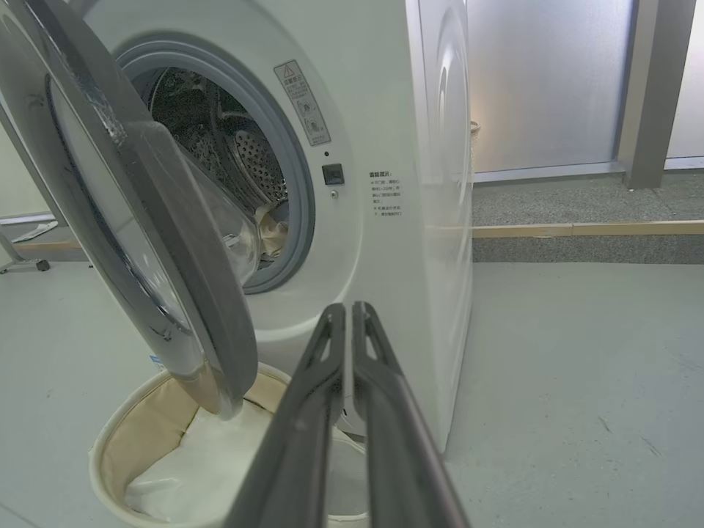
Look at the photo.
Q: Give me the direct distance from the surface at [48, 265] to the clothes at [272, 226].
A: Approximately 193.6 centimetres.
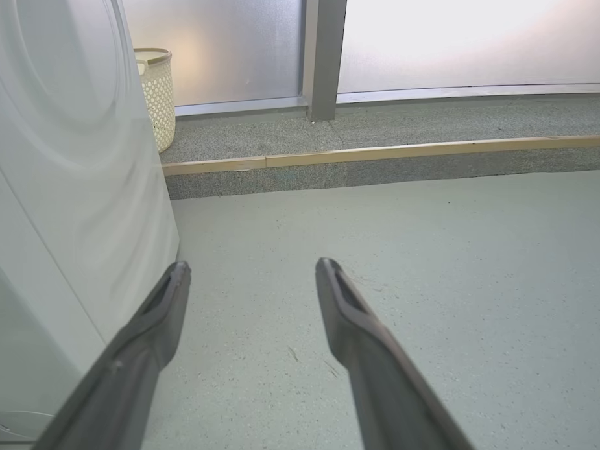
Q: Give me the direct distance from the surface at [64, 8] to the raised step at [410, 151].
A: Approximately 94.6 centimetres.
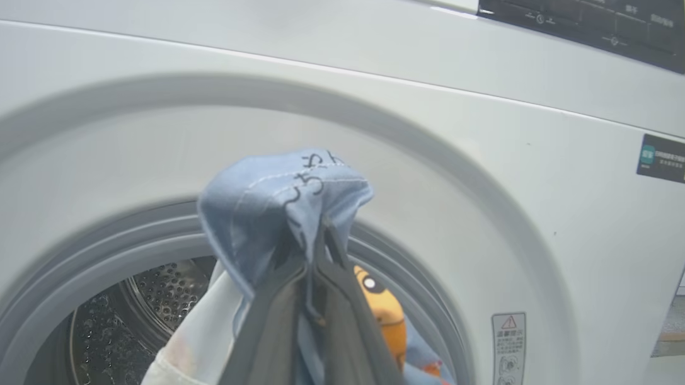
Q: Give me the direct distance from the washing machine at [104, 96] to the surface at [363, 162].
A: Approximately 13.9 centimetres.
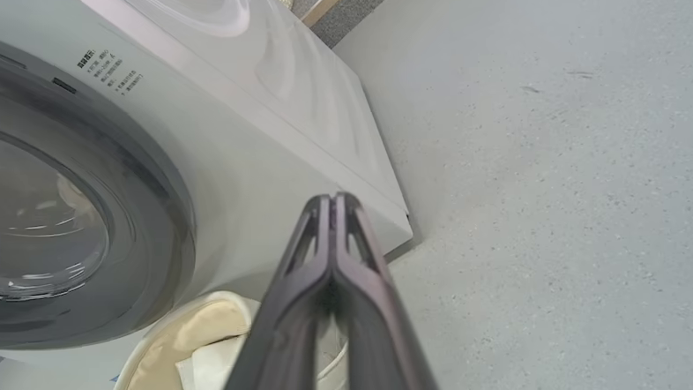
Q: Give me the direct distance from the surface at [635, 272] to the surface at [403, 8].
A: Approximately 78.2 centimetres.
